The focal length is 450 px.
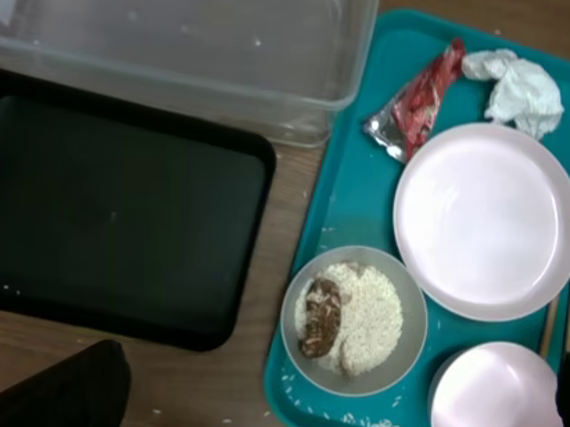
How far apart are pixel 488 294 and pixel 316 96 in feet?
0.823

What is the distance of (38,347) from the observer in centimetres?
40.3

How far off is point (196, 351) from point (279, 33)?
0.302 m

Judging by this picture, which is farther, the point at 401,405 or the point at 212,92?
the point at 401,405

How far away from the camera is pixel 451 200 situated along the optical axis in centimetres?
41.6

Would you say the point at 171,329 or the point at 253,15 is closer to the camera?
the point at 171,329

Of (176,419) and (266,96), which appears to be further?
(176,419)

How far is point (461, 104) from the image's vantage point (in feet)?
1.426

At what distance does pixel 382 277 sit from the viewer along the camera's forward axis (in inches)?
15.69

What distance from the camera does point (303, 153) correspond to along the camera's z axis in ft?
1.406

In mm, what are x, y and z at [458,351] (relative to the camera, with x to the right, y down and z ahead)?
(155, 124, 388)

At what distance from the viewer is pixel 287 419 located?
1.244ft

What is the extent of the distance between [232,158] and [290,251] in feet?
0.332

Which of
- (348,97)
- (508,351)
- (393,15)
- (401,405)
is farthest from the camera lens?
(393,15)

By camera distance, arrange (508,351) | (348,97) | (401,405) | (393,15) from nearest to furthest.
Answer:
(348,97) < (508,351) < (401,405) < (393,15)

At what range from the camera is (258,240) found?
0.416 meters

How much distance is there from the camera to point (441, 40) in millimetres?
443

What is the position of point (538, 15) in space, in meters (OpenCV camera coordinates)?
(0.275, -0.216, 0.453)

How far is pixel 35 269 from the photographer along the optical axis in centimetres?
41.3

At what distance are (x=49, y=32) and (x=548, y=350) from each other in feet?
1.818

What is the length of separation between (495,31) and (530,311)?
0.291m

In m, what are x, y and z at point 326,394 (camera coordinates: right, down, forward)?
(0.037, 0.159, 0.396)

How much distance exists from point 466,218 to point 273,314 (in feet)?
0.662
